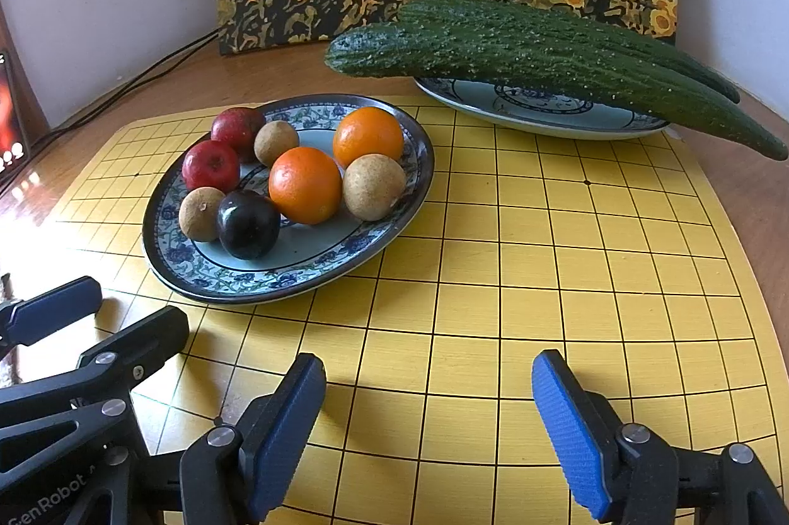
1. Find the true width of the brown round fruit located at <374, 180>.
24 millimetres
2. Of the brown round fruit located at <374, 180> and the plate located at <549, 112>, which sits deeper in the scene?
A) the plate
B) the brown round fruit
A) the plate
